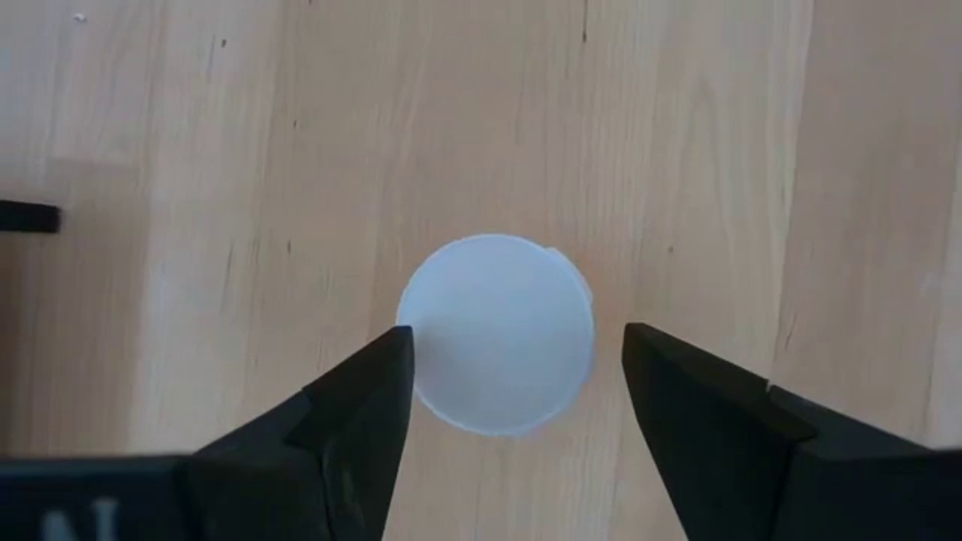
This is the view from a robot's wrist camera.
From the end effector fingertips to the white cap it is 1.4 centimeters.
